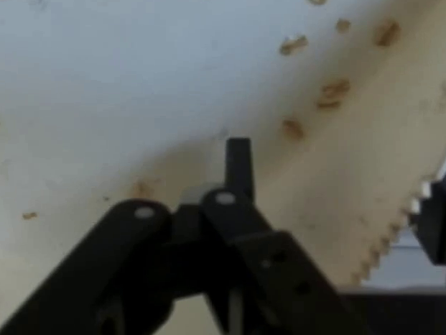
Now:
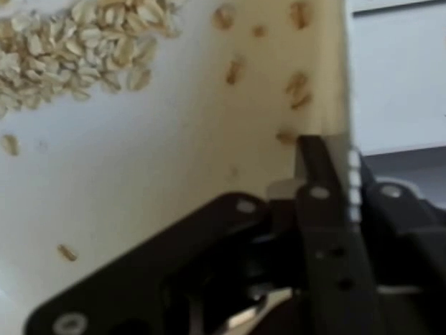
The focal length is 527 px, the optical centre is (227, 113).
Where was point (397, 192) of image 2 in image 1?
on the gripper
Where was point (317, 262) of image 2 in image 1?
on the gripper
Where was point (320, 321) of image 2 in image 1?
on the gripper
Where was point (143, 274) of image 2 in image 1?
on the gripper
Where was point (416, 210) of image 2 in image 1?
on the gripper
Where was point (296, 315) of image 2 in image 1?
on the gripper
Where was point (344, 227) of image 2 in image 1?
on the gripper
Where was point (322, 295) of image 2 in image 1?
on the gripper
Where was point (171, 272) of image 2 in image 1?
on the gripper
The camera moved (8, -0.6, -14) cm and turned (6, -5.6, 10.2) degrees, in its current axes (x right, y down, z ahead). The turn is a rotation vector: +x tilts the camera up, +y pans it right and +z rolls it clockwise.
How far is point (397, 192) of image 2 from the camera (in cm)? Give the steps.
Same point in image 1: it moves with the camera, so can't triangulate
Depth ≈ 12.9 cm
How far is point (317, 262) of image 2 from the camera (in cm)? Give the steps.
Same point in image 1: it moves with the camera, so can't triangulate
Depth ≈ 9.4 cm
